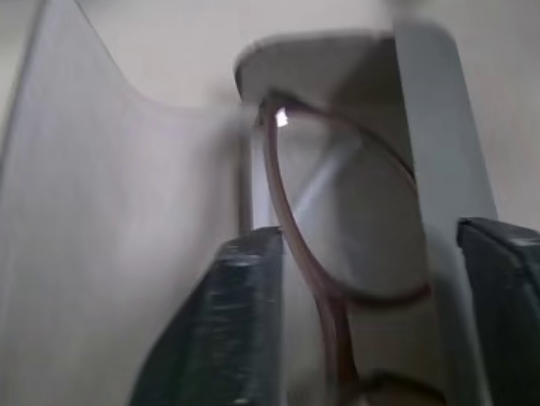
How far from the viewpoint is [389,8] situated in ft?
0.595

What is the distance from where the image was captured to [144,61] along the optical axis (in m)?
0.177

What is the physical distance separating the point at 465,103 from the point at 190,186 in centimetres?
7.0

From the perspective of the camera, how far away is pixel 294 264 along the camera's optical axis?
0.142 metres

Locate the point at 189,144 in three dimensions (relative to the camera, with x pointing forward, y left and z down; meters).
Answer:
(0.160, 0.021, -0.016)

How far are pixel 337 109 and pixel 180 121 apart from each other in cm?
4.3

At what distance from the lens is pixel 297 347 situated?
13.2 centimetres

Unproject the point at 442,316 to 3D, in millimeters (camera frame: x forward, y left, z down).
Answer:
(107, -31, 21)

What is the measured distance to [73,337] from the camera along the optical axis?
0.131m

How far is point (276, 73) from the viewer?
0.507 ft

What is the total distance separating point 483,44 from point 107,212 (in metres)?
0.117

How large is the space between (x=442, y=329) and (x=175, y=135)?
8.8 centimetres

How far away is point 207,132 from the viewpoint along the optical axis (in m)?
0.161

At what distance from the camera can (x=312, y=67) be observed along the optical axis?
152mm

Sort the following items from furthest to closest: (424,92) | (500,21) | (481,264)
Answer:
1. (500,21)
2. (424,92)
3. (481,264)

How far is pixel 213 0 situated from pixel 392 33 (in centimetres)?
6.9

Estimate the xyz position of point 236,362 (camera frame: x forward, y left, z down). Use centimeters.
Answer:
(6.8, 0.4, 1.8)

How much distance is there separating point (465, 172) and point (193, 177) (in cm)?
6.9

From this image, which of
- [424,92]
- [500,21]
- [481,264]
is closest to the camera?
[481,264]

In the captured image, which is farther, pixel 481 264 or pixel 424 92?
pixel 424 92

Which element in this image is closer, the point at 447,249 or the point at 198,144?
the point at 447,249

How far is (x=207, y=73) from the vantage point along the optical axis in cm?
17.4

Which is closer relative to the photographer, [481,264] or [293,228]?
[481,264]
